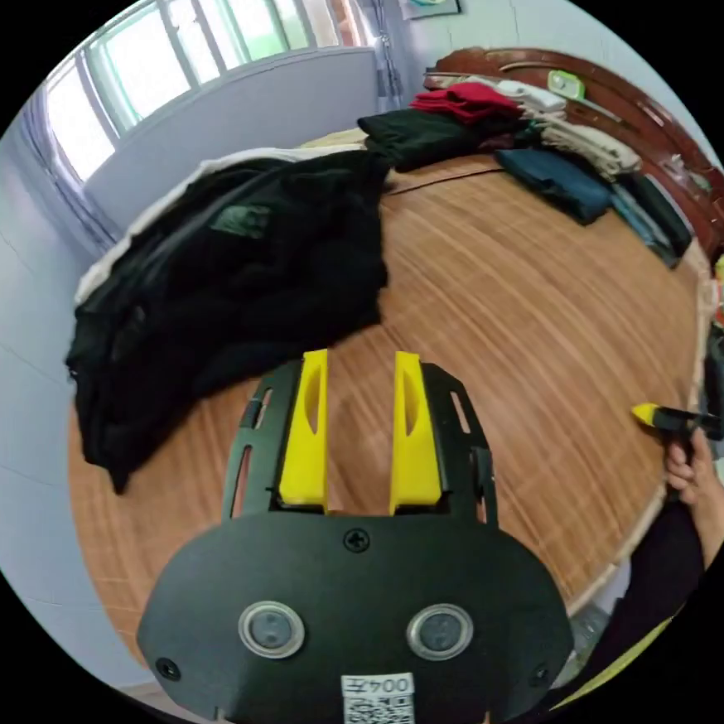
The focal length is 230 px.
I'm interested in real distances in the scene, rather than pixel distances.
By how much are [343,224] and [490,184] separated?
571 millimetres

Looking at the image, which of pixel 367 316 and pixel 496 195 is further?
pixel 496 195

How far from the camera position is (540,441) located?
0.262 metres

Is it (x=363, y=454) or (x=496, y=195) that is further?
(x=496, y=195)

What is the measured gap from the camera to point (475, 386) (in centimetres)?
31.4

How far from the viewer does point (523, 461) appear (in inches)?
10.03

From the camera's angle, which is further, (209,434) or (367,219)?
(367,219)

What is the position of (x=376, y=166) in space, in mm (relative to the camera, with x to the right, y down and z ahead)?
(46, -570, 543)

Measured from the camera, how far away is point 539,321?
13.46 inches

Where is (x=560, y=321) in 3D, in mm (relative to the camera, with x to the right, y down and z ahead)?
(365, -72, 335)

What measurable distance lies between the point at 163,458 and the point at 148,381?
0.147 metres

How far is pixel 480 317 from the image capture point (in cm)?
36.3

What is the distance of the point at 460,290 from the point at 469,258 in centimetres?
9.9

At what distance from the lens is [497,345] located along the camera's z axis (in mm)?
335

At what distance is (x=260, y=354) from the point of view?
35.5 cm

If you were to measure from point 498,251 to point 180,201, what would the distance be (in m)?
0.867

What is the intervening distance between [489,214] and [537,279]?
24.9 centimetres

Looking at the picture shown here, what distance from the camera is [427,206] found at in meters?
0.535

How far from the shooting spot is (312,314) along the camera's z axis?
0.373 m

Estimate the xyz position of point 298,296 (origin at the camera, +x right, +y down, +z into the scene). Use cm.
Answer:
(-10.8, -11.3, 38.2)

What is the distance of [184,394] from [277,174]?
521 millimetres
